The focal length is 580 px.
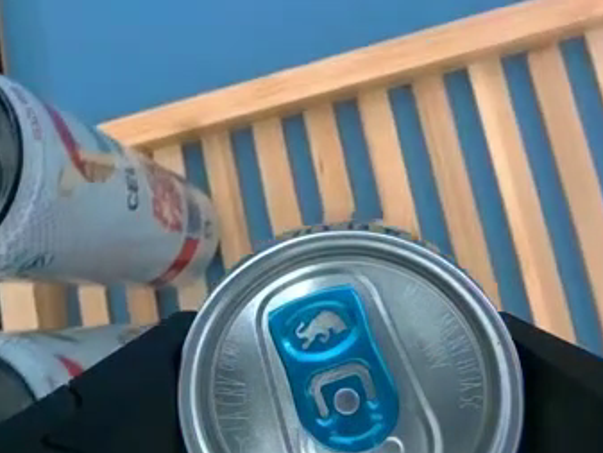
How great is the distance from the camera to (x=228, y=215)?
294 millimetres

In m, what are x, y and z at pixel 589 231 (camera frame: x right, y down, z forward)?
(0.126, 0.002, 0.255)

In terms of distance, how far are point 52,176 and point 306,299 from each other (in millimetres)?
94

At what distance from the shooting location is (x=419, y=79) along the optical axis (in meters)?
0.28

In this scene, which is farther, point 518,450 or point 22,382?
point 22,382

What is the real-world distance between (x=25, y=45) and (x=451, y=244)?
0.27 m

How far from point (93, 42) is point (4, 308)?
6.20 inches

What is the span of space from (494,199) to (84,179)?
0.600ft

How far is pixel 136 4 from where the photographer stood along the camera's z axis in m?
0.33

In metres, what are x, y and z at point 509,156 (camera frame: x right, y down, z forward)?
(0.095, -0.032, 0.268)

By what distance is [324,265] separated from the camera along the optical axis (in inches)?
3.45

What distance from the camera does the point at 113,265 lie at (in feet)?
0.66

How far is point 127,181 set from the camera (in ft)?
0.63

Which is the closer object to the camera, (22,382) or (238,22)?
(22,382)

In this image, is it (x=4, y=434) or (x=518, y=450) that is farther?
(x=518, y=450)

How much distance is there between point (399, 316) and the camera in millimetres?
88

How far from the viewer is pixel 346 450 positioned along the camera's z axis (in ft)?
0.28

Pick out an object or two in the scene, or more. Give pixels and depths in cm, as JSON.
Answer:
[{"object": "can", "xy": [348, 385], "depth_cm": 8.6}]
